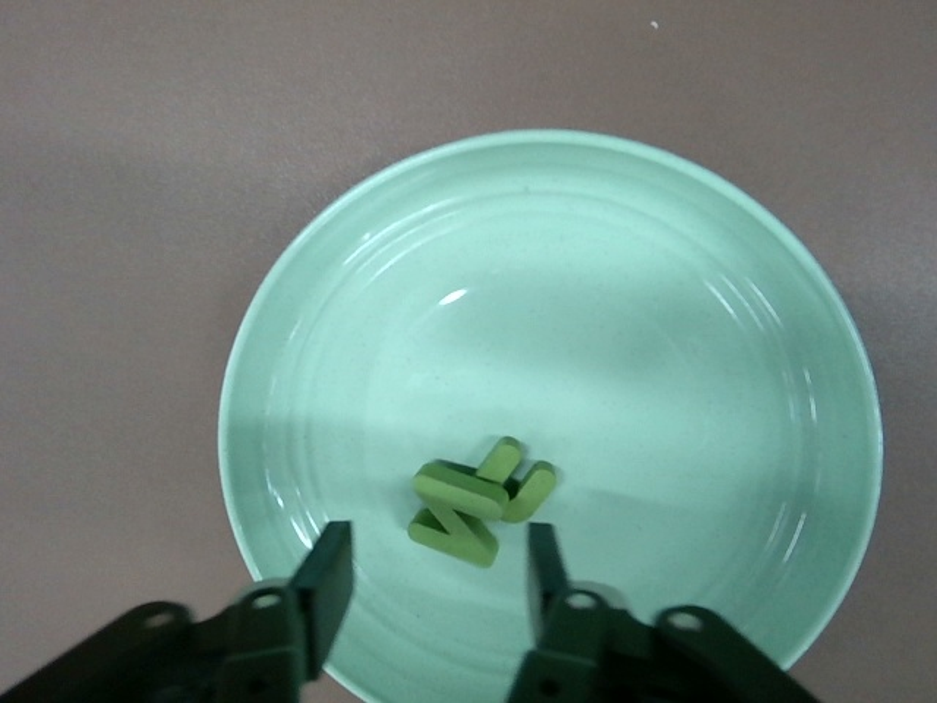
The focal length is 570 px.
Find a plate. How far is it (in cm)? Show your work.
Location: (574, 293)
Edge pixels: (220, 450), (870, 372)
Span in the image = √((870 − 220)² + (450 − 372)²) = 655 px
Actual span ≈ 19.5 cm
Depth = focal length × actual span / span in the image = 570 × 19.5 / 655 = 17.0 cm
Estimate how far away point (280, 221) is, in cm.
19.3
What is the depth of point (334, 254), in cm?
17.6
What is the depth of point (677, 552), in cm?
19.1
